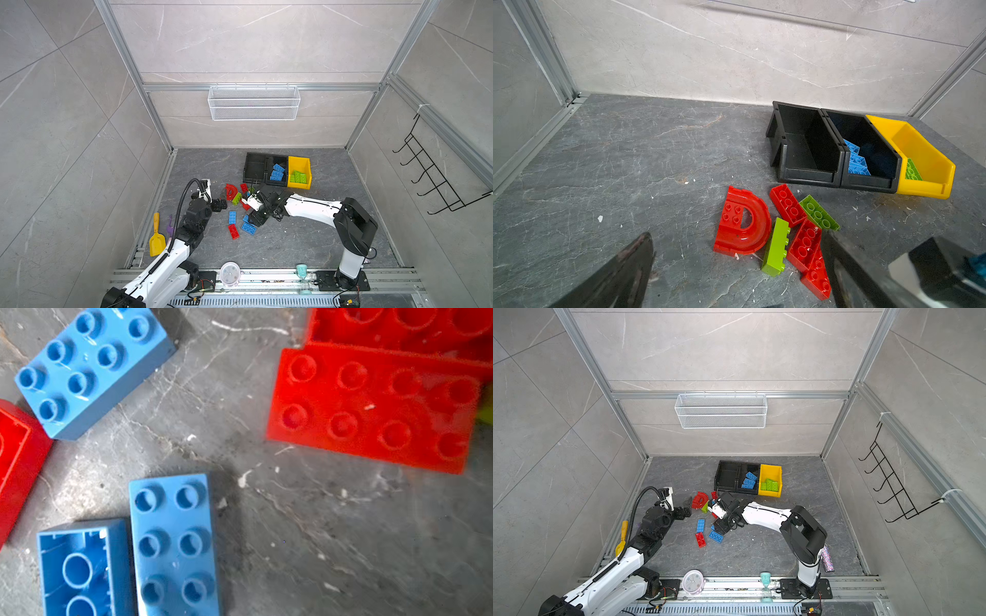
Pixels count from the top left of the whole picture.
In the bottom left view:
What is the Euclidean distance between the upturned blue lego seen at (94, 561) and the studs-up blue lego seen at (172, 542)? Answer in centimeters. 3.4 cm
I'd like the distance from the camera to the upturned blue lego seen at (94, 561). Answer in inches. 4.7 in
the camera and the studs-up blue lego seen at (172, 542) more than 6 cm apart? yes
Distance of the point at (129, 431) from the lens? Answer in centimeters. 13.9 cm
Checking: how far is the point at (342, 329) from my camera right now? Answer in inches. 4.8 in
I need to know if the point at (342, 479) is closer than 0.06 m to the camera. no
